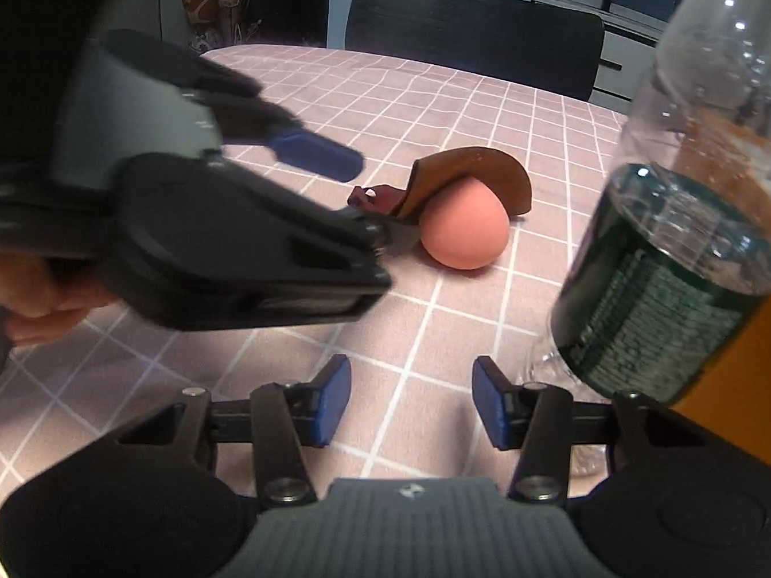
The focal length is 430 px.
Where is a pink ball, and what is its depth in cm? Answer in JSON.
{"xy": [463, 221], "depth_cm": 22.5}
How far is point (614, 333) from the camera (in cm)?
10.7
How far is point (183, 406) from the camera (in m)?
0.079
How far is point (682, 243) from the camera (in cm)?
8.4
